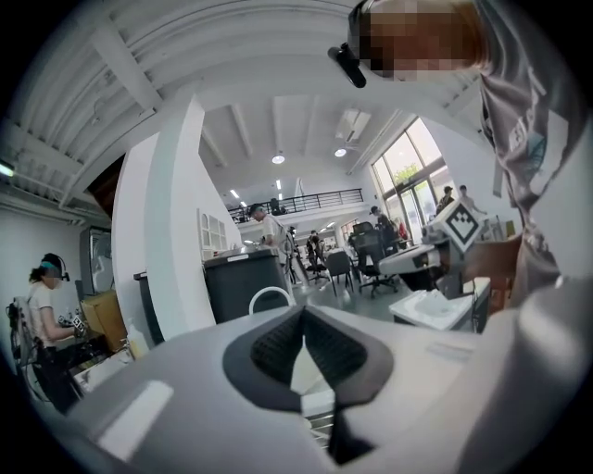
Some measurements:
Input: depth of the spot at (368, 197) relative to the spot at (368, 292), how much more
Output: Approximately 3.91 meters.
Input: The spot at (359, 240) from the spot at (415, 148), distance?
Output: Just about 4.49 meters.
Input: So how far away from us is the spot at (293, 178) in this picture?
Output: It's 5.96 meters away.
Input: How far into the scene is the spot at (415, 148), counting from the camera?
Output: Somewhere near 3.46 meters.
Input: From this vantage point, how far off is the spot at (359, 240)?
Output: The camera is 2.11 meters from the spot at (359, 240).
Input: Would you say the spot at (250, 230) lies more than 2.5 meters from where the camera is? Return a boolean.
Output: true
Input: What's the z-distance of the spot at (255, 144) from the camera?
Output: I'd estimate 4.94 meters.
